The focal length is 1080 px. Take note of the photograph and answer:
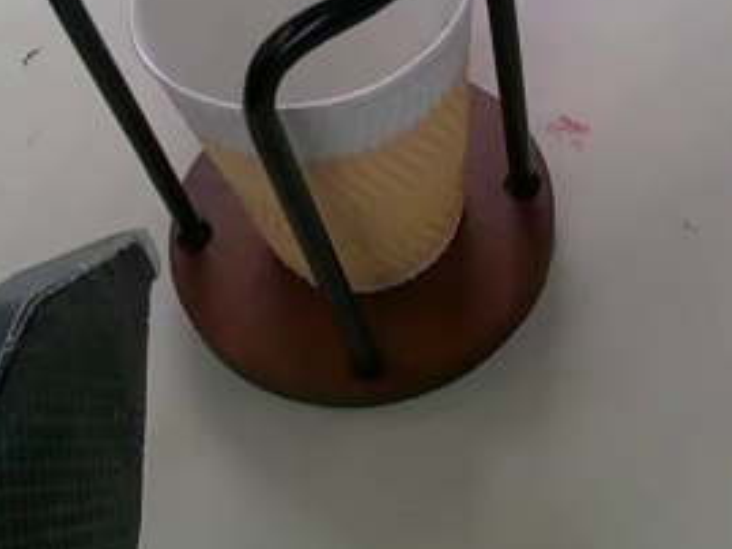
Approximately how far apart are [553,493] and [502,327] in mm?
42

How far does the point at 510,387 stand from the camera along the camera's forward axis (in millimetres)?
268

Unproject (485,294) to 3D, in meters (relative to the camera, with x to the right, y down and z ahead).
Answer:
(0.030, 0.005, 0.272)

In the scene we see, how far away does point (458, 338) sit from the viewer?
0.267 meters

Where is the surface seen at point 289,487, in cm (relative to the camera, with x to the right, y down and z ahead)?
(-1.8, 5.1, 26.1)

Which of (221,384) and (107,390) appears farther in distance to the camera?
(221,384)

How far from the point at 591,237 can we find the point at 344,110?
0.110 metres

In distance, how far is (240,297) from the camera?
0.920 ft

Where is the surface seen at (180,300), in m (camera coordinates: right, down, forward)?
(-0.049, 0.006, 0.283)

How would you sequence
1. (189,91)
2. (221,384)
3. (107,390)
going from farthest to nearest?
1. (221,384)
2. (189,91)
3. (107,390)

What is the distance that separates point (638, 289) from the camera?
277 millimetres

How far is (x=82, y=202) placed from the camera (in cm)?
31.2

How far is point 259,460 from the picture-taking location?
10.44 inches

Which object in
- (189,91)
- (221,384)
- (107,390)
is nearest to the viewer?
(107,390)

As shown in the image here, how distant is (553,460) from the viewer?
258 millimetres

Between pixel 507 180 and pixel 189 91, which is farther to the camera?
pixel 507 180

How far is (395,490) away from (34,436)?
0.190 metres

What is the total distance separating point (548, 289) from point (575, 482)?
0.168 ft

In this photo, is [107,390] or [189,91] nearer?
[107,390]

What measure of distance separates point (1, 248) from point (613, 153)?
0.580 feet

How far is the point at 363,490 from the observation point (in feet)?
0.849

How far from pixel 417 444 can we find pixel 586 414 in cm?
4.1

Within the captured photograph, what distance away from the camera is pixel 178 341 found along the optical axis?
0.933ft
